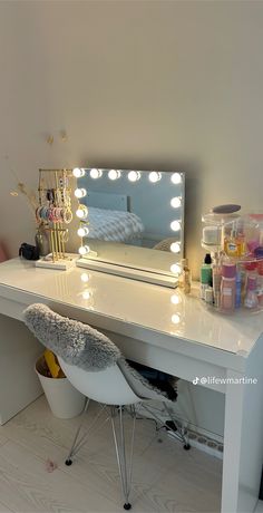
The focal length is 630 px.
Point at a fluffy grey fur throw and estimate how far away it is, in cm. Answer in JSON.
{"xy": [84, 347], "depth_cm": 205.1}
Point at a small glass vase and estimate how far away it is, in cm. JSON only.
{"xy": [42, 241], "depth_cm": 268.8}
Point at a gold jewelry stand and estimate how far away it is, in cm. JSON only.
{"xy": [55, 216], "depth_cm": 257.5}
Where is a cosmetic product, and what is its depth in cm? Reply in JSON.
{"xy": [227, 287], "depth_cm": 211.2}
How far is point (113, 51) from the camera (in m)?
2.373
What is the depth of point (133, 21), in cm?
228.9
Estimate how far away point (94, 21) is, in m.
2.375
